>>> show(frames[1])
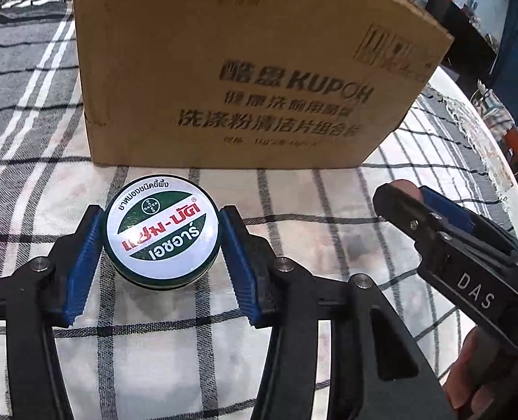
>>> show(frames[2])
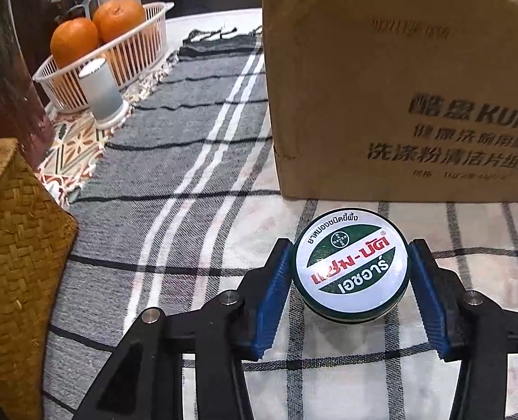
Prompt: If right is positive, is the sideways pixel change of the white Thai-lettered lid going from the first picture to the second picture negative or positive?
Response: Positive

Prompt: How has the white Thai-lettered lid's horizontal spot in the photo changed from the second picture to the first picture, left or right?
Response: Left

